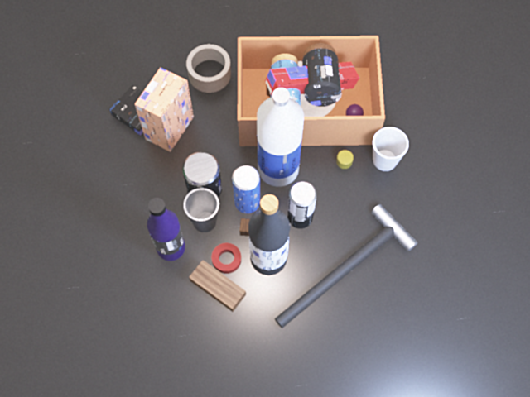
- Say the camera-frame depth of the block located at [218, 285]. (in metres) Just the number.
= 1.56
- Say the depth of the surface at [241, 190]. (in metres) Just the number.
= 1.54
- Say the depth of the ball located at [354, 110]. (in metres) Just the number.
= 1.70
